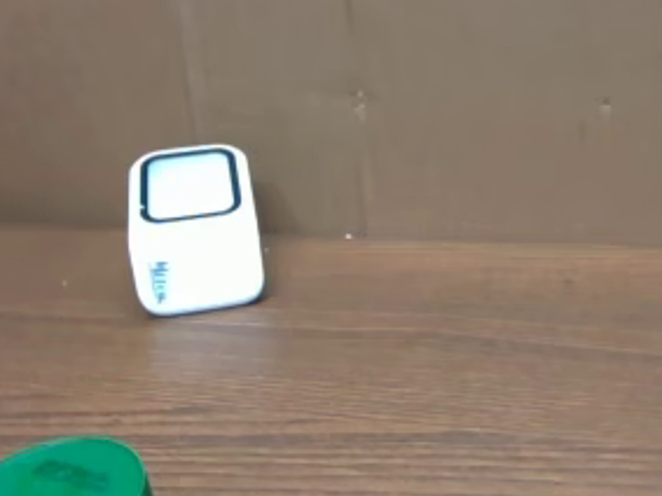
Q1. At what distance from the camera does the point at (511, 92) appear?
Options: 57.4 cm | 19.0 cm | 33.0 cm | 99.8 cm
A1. 57.4 cm

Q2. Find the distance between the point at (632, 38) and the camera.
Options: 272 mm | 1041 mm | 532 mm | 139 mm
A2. 532 mm

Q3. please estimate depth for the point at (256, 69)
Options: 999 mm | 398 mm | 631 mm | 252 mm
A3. 631 mm

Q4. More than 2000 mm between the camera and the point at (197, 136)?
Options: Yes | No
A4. No

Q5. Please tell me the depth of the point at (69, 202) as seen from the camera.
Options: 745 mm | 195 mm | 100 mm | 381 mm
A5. 745 mm

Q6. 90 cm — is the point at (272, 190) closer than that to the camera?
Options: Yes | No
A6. Yes

